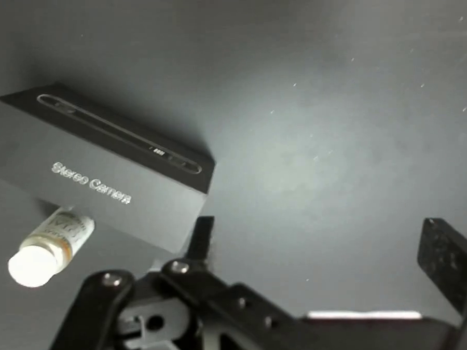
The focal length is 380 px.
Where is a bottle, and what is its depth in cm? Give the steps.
Location: (52, 246)
Opposite edges: (33, 230), (68, 264)
Size in the image = √((68 - 33)² + (264 - 230)²) = 49 px
Real size ≈ 5.2 cm
Distance = focal length × real size / size in the image = 380 × 5.2 / 49 = 40.3 cm
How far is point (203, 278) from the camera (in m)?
0.110
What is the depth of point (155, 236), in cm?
37.7
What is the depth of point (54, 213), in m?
0.454
